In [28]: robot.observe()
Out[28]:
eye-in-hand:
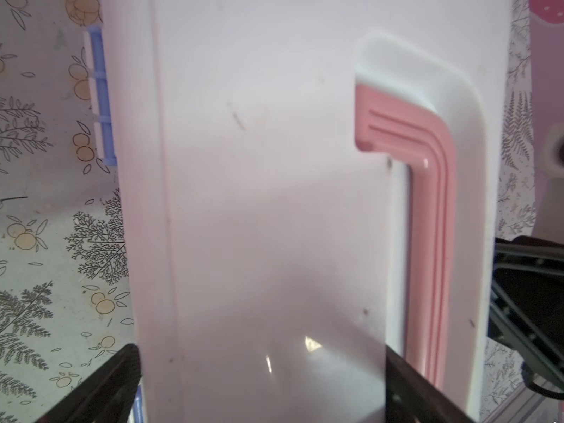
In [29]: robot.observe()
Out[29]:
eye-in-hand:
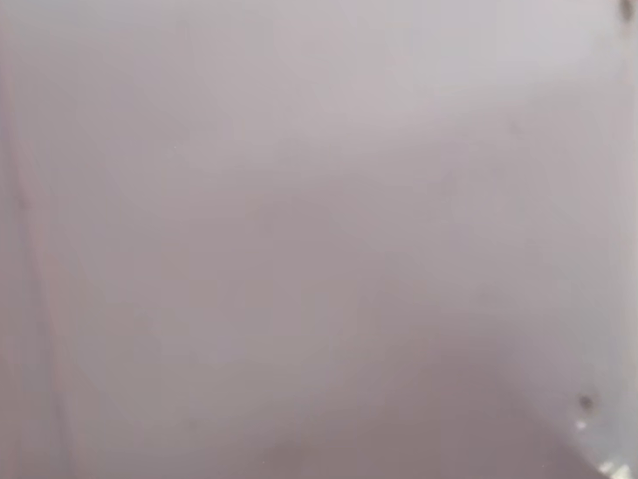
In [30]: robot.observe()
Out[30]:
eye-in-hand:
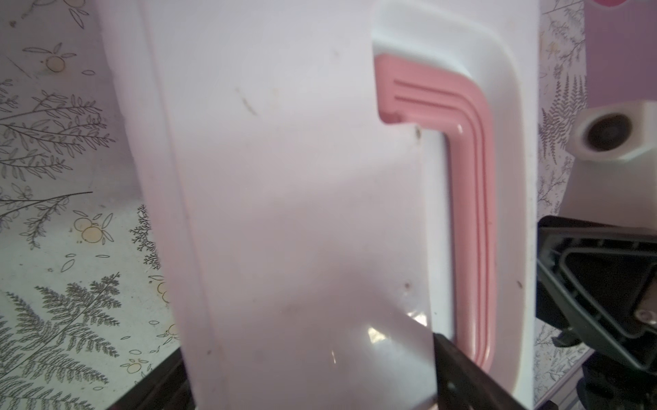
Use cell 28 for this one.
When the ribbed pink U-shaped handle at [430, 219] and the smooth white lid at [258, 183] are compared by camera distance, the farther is the ribbed pink U-shaped handle.
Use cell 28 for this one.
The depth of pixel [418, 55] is 7.8 centimeters.
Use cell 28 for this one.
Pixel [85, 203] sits 14.2 centimeters from the camera.
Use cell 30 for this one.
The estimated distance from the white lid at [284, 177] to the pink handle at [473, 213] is 7.0 centimeters.
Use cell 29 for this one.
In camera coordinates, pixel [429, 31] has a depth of 6.1 centimeters.
